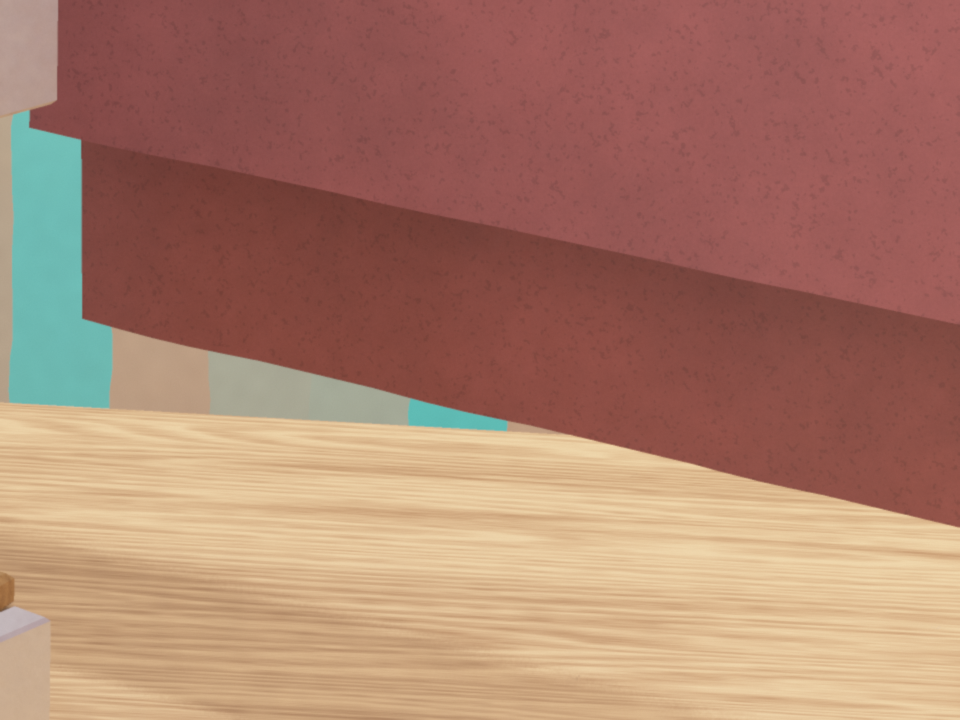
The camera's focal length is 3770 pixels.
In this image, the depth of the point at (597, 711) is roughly 117.0 cm.
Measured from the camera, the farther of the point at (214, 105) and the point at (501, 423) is the point at (501, 423).
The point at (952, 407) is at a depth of 96.5 cm.
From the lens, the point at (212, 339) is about 107.4 cm away.
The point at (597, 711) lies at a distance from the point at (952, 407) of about 24.2 cm.
